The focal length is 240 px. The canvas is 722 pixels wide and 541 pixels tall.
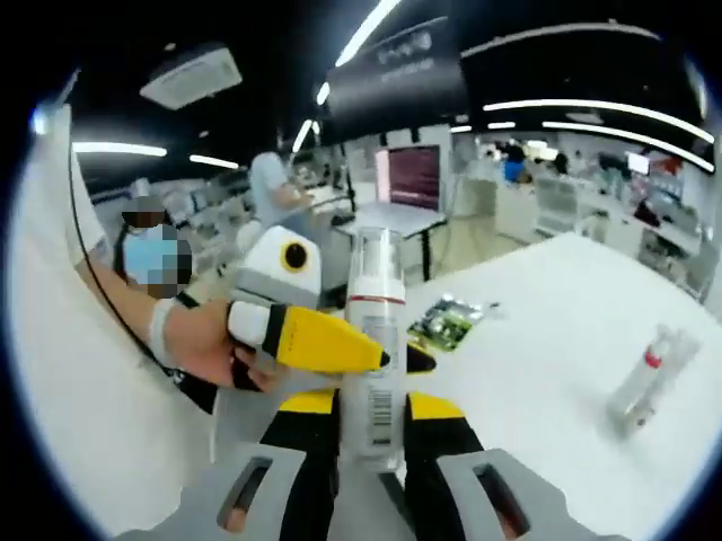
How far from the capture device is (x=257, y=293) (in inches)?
6.67

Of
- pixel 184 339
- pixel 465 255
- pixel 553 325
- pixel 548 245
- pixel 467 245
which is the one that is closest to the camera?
pixel 184 339

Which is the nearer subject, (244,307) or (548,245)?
(244,307)

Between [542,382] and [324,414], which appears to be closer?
[324,414]

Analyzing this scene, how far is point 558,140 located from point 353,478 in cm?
578.0

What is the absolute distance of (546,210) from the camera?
157.2 cm

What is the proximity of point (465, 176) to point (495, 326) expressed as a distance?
3.238m

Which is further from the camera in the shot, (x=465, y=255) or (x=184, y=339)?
(x=465, y=255)

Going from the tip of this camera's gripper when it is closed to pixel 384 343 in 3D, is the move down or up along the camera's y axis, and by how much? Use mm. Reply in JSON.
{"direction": "up", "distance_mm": 30}

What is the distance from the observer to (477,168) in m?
2.879

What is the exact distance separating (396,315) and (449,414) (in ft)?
0.160

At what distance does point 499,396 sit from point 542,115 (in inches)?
223.76

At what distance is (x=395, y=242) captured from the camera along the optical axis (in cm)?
12.1

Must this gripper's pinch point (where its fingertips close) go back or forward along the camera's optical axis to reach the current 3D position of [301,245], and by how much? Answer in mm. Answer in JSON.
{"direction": "forward", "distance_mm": 68}

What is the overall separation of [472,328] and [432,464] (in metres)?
0.450

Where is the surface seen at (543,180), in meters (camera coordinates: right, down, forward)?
(1.339, -0.814, 1.449)

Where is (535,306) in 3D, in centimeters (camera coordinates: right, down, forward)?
(38.5, 5.8, 48.6)

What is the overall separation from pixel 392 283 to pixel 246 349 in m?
0.139

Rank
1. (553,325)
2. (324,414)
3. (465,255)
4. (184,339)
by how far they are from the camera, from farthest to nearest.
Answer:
(465,255)
(553,325)
(184,339)
(324,414)

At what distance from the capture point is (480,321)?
18.70 inches

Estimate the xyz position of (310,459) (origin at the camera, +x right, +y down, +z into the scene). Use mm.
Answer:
(-19, 51, 53)

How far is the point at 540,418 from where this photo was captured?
254 millimetres

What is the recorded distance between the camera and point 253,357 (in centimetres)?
16.8

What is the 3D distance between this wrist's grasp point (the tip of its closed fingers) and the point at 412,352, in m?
0.023

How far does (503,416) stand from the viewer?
10.96 inches

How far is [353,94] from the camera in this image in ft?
2.146

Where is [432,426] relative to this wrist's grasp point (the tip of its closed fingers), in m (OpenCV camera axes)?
(0.009, -0.003, -0.055)
